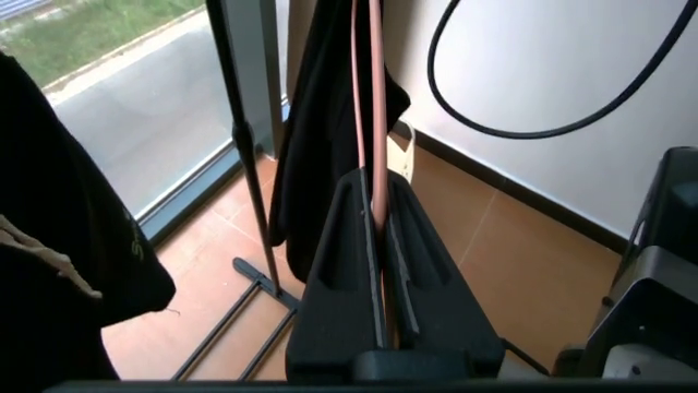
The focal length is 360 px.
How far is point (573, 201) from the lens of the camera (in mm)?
1418

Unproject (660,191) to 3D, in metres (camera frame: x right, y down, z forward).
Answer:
(0.420, -0.004, 0.477)

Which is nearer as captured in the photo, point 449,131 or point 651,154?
point 651,154

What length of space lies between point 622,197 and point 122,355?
5.904 ft

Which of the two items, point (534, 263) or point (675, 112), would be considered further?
point (534, 263)

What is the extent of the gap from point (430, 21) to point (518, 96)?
41.8 cm

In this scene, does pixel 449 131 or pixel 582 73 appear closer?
pixel 582 73

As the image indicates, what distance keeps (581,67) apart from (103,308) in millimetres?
1335

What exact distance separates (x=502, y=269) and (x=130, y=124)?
1.44 meters

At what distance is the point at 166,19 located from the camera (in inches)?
43.32

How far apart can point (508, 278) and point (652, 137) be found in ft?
2.14

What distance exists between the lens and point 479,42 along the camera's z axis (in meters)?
1.23

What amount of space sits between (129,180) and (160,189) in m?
0.15

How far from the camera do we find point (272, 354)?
1.19 meters

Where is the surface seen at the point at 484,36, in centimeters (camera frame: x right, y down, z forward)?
(46.6, -53.8, 121.0)

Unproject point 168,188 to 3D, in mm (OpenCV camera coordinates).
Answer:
(-732, -28, 1460)

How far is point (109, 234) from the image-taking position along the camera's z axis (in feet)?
1.77

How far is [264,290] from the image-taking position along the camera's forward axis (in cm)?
129.7

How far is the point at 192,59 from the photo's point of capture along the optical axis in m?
1.25

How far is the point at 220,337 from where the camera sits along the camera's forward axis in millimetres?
1201

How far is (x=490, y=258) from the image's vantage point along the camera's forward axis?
4.617 feet
